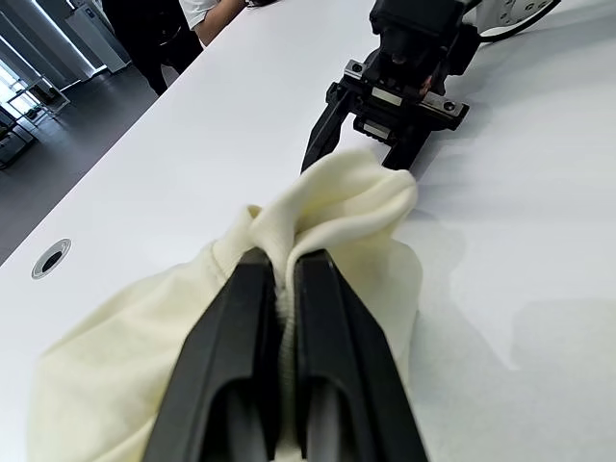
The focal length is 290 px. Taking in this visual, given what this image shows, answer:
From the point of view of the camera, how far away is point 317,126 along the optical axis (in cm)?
21.7

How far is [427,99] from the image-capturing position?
0.633 ft

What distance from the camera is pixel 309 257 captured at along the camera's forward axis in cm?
7.6

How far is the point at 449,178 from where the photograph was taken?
0.202 meters

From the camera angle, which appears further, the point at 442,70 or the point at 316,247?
the point at 442,70

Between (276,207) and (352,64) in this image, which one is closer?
(276,207)

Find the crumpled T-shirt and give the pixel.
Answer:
(124, 376)

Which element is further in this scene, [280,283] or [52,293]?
[52,293]

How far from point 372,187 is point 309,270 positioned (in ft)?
0.174

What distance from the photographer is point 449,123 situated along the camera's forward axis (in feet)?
0.633

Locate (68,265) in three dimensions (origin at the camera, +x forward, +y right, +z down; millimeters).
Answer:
(364, -299, 27)

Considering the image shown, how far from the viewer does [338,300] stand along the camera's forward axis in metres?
0.065

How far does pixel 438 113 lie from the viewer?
0.626 feet

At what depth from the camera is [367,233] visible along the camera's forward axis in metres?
0.097

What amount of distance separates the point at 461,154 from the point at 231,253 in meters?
0.184

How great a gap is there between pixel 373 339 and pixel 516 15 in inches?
13.47

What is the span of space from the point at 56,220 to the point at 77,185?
8.1cm

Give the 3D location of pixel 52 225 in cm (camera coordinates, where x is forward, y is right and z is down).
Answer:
(44.8, -39.4, -2.8)
